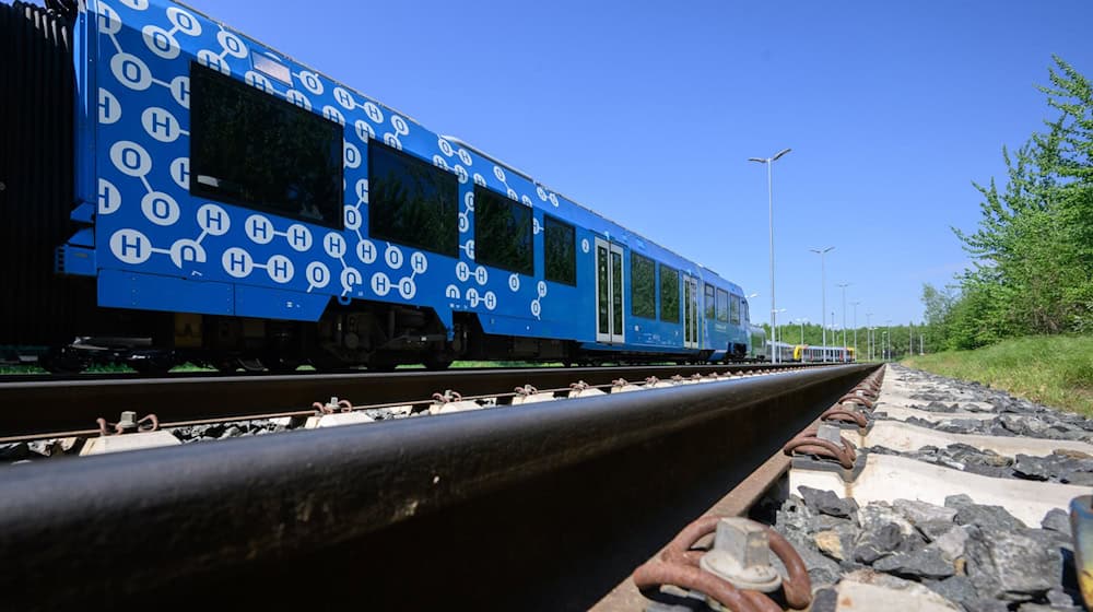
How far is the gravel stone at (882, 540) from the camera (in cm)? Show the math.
Edge pixels: (853, 555), (903, 529)
Real size: about 15.5 cm
Size in pixels = sqrt((903 - 853)^2 + (555 - 529)^2) = 56 px
Focal length: about 590 px
Distance = focal length * real size / size in pixels = 590 * 15.5 / 56 = 163.3 cm
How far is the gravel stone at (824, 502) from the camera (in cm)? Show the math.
Edge pixels: (801, 498), (858, 508)
Real size: about 19.5 cm
Size in pixels = sqrt((858 - 801)^2 + (508 - 498)^2) = 58 px
Distance = focal length * real size / size in pixels = 590 * 19.5 / 58 = 198.4 cm
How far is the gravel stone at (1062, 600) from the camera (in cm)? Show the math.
Edge pixels: (1046, 600), (1081, 600)
Real size: about 7.8 cm
Size in pixels = 1081 - 1046 = 35 px
Distance = focal length * real size / size in pixels = 590 * 7.8 / 35 = 131.5 cm
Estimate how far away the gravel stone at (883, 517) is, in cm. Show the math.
Edge pixels: (858, 518), (912, 524)
Real size: about 17.0 cm
Size in pixels = sqrt((912 - 858)^2 + (524 - 518)^2) = 54 px
Distance = focal length * real size / size in pixels = 590 * 17.0 / 54 = 185.7 cm
